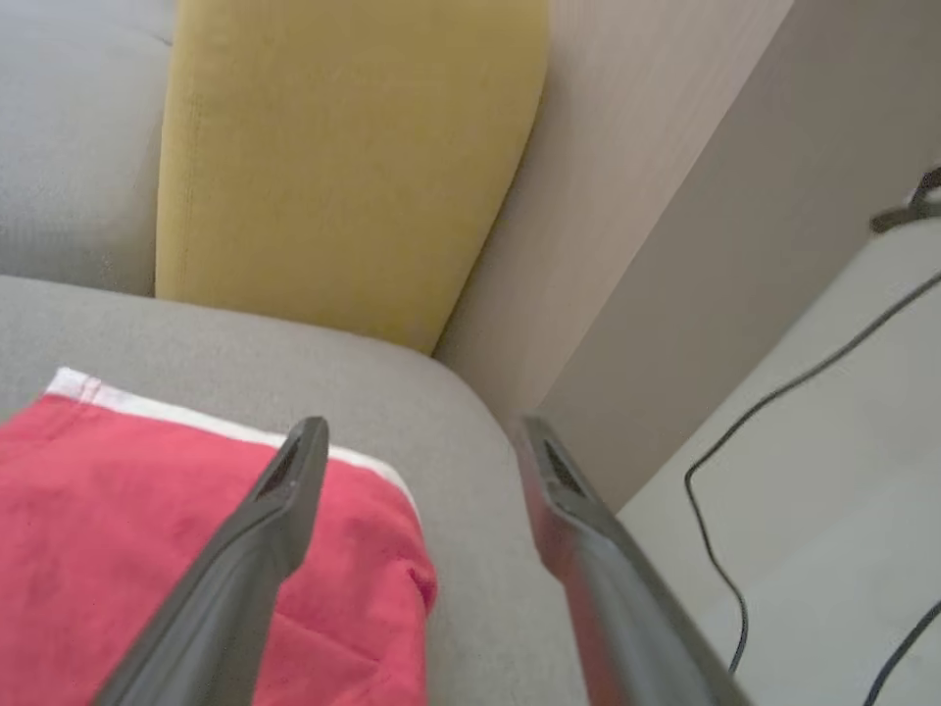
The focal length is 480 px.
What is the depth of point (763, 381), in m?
0.495
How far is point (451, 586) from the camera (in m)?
0.263
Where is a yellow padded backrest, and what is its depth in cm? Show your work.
Location: (347, 146)
Endpoints: (161, 140), (513, 180)
Size in pixels = sqrt((513 - 161)^2 + (180 - 140)^2) = 354 px
Physical size ≈ 30.9 cm
Depth = focal length * physical size / size in pixels = 480 * 30.9 / 354 = 41.9 cm
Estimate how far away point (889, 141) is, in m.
0.369
